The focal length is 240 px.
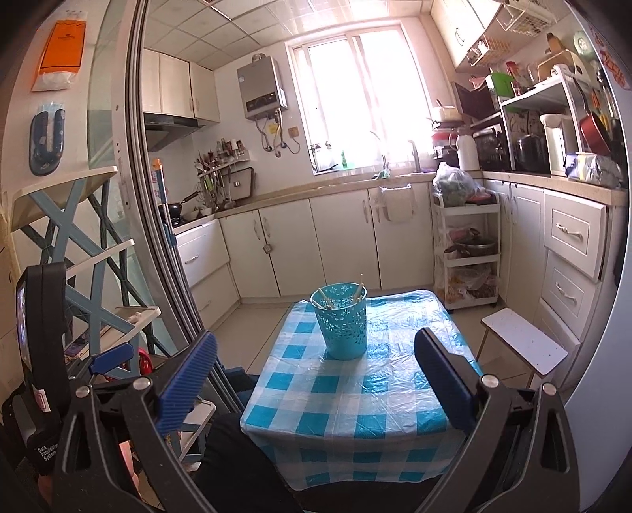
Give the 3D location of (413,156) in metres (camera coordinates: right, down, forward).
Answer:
(0.746, -0.831, 1.621)

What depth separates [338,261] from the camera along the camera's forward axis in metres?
1.618

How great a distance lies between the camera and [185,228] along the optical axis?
4.497 ft

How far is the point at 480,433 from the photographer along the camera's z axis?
4.5 centimetres

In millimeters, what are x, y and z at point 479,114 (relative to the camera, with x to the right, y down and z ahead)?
(1180, -1083, 1200)

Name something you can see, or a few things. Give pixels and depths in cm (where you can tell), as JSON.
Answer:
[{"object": "white stool", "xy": [525, 344]}, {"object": "white trolley", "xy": [469, 252], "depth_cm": 113.8}]

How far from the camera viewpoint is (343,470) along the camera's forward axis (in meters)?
0.400

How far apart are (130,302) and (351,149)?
75.41 inches

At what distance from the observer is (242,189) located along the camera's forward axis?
203.3cm

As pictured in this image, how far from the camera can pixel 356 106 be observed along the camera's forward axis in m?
1.733

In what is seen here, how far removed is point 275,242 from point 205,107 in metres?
1.489

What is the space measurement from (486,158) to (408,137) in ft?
2.248

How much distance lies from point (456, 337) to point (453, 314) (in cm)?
85.5

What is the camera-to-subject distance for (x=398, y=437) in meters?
0.333

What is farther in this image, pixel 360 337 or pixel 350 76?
pixel 350 76

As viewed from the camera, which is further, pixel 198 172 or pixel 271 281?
pixel 198 172

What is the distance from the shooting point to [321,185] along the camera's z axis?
191.3cm

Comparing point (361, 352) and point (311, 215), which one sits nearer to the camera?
point (361, 352)
